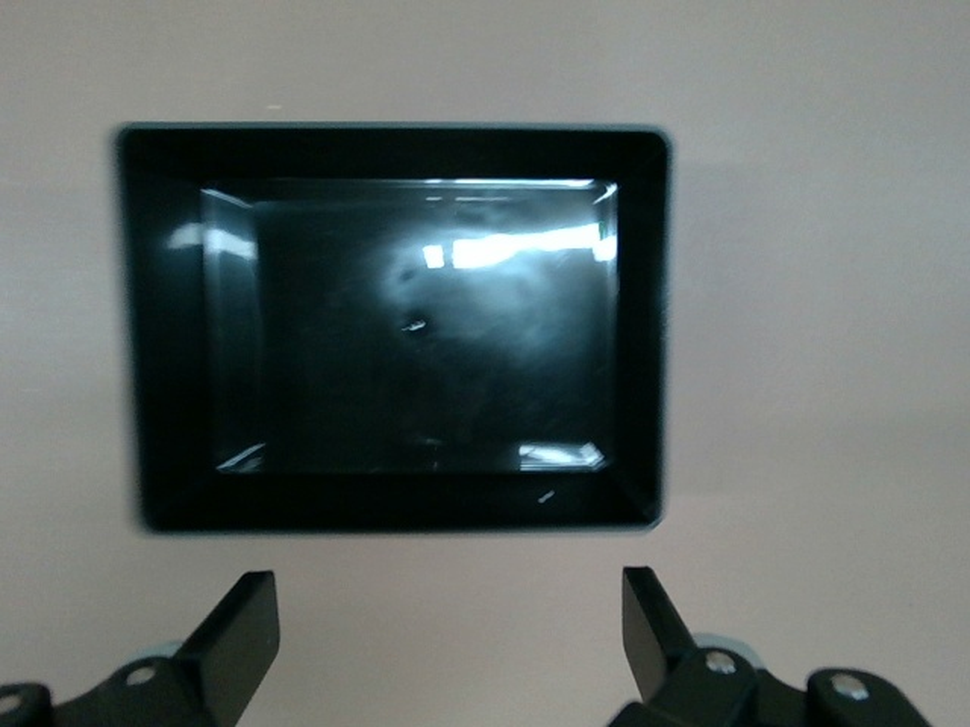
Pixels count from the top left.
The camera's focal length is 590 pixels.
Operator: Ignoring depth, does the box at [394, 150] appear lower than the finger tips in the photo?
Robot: no
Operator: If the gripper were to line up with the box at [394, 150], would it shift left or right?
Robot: left
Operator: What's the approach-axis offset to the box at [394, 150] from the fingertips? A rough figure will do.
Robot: approximately 9 in
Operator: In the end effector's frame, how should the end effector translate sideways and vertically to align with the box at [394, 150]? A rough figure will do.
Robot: left by 2 in and up by 7 in
